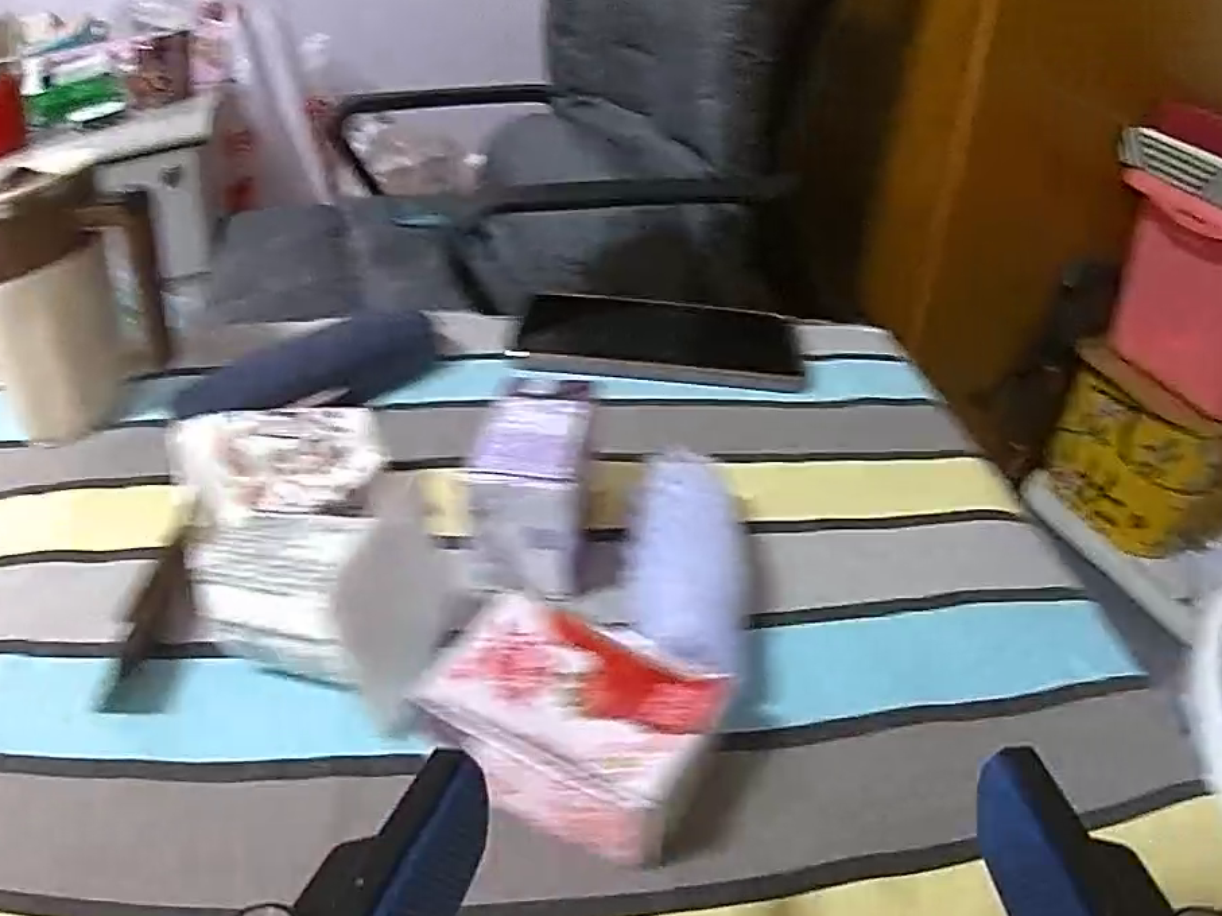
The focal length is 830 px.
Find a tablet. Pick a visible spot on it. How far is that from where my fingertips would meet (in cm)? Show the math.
Where the fingertips would meet: pixel (728, 757), depth ≈ 13.1 cm
Tablet: pixel (667, 344), depth ≈ 43.9 cm
Forward = object depth - fingertip depth = 43.9 - 13.1 = 30.8 cm
Right of the fingertips ≈ -3.3 cm
Down from the fingertips ≈ -14.1 cm
Straight-line distance = √(forward² + right² + down²) = √(30.8² + (-3.3)² + (-14.1)²) = 34.0 cm
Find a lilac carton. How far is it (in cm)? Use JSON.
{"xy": [539, 478], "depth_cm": 26.1}
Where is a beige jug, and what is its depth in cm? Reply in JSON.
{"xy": [54, 330], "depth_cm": 28.2}
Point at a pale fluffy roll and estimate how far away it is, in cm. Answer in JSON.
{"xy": [694, 566], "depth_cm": 26.8}
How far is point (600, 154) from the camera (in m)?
0.637
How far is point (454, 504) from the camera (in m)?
0.323
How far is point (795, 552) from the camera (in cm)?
32.6
